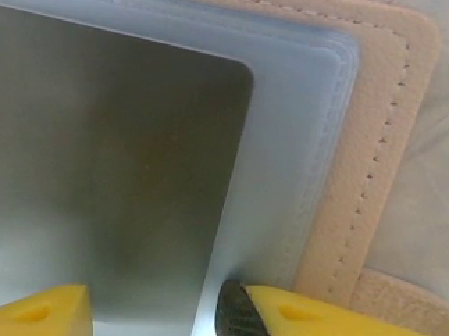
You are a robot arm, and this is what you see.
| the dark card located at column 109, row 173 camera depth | 3.5 in. |
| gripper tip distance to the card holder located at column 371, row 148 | 1.7 in. |
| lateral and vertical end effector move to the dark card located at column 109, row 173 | 0.4 in left and 0.9 in up. |
